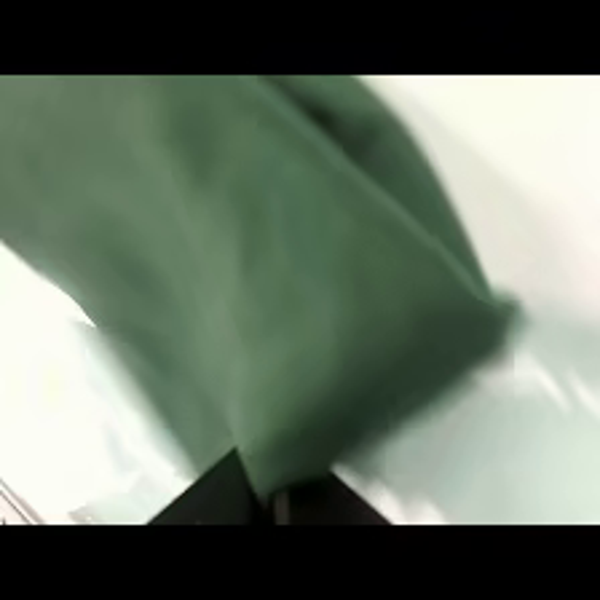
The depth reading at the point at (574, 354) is 0.16 m.
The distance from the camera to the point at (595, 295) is 0.15 m.
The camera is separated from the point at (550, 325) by 0.16 m.
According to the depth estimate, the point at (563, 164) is 0.14 m from the camera.
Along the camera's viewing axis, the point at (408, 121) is 0.17 m out.
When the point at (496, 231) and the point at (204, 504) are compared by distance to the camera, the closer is the point at (204, 504).
